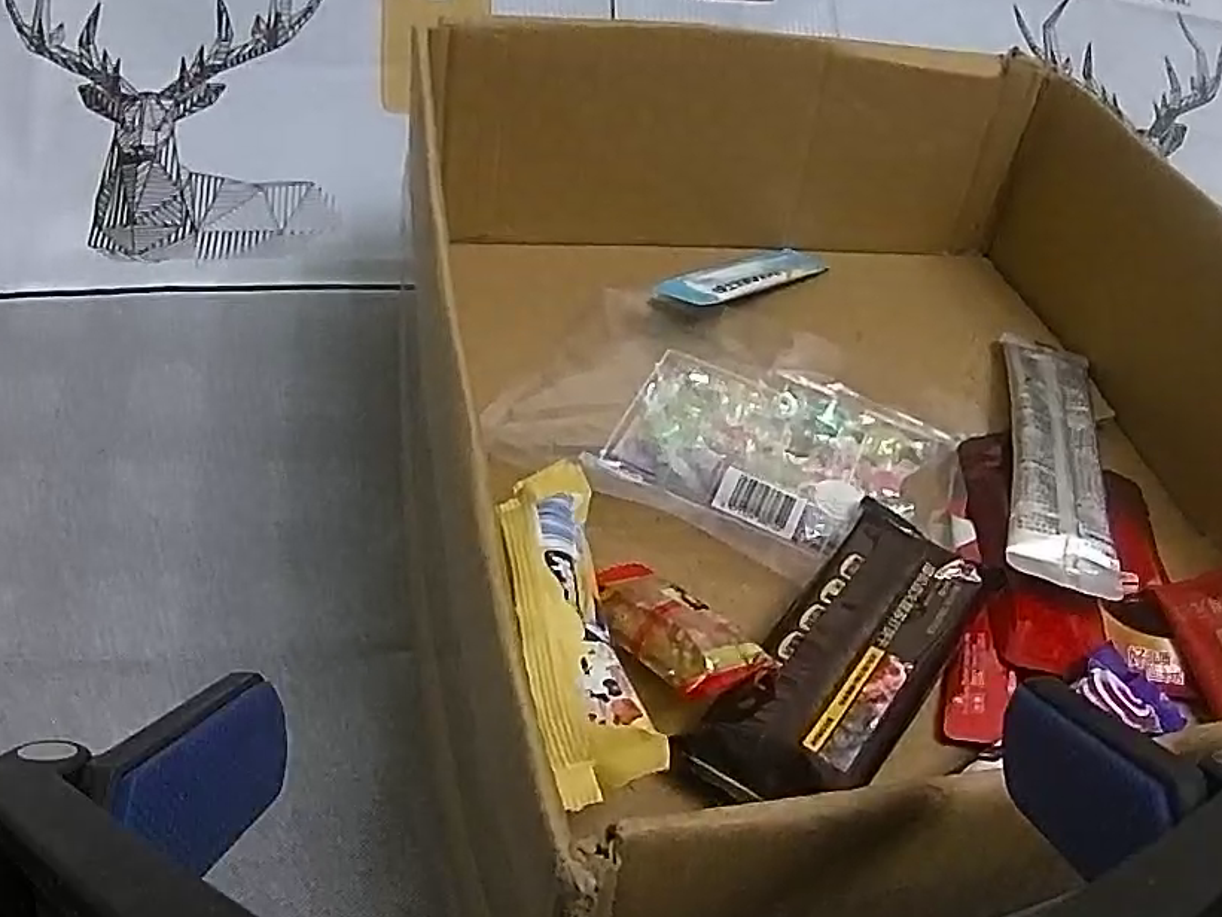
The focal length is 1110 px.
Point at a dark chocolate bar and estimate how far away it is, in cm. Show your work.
Position in the image: (859, 645)
Opposite edges: (775, 625), (906, 725)
Span in the image = sqrt((906 - 775)^2 + (725 - 625)^2) = 165 px
Physical span: about 4.6 cm
Distance = focal length * physical span / span in the image = 1110 * 4.6 / 165 = 30.9 cm
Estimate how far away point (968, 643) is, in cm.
31.8
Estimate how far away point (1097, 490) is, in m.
0.362
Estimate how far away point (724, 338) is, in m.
0.416
